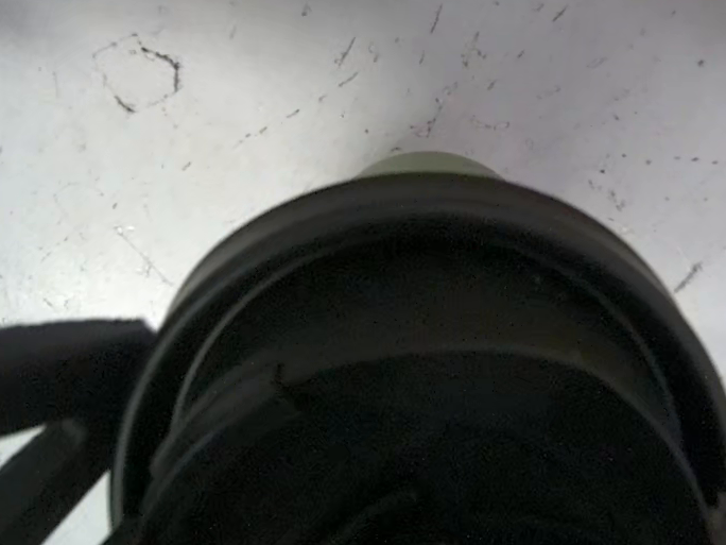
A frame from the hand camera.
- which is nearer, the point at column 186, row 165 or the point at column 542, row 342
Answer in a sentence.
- Between the point at column 542, row 342 and the point at column 186, row 165, the nearer to the camera turns out to be the point at column 542, row 342.
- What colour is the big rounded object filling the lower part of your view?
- Black
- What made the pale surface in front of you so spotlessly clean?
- It isn't clean; it has dark marks.
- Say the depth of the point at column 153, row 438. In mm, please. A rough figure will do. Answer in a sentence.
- From the lens, the point at column 153, row 438 is about 103 millimetres away.
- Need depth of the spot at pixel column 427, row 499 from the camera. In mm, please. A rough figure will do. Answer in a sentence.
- From the lens, the spot at pixel column 427, row 499 is about 84 millimetres away.
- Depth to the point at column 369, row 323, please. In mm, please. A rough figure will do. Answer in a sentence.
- The distance from the camera to the point at column 369, row 323 comes out to 82 millimetres.
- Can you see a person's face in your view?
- No, there is no face in view.
